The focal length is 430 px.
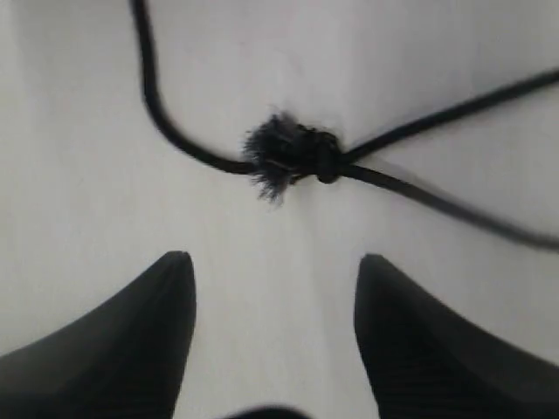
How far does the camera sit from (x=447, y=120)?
229mm

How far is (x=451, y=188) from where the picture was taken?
0.774 feet

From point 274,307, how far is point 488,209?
14.2 cm

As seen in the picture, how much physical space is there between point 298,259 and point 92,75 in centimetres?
17.8

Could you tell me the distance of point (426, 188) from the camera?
23.9 cm

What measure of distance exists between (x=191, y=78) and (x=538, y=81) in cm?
18.8

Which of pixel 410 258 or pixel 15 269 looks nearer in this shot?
pixel 410 258

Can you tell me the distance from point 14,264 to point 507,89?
0.35 metres

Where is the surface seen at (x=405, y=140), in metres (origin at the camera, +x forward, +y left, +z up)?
(0.237, -0.070, 0.028)

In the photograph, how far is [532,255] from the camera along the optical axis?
0.23m

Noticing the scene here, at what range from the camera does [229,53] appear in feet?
0.83

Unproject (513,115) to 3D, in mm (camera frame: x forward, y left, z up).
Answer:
(221, -119, 38)

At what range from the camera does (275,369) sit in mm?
293

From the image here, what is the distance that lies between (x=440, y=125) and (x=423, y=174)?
28 mm

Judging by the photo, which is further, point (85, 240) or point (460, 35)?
point (85, 240)

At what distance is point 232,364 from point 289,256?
0.308 ft

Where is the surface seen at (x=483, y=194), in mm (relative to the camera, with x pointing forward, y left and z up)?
(232, -110, -2)

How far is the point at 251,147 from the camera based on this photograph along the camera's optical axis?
0.856ft

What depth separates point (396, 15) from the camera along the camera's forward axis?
0.23 metres

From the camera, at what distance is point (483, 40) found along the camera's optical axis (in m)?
0.22
